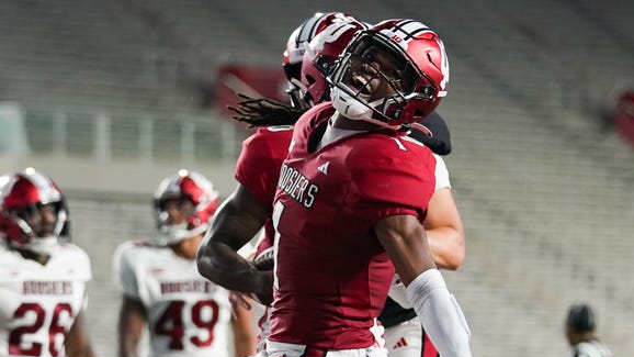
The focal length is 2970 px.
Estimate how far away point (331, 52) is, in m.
9.281
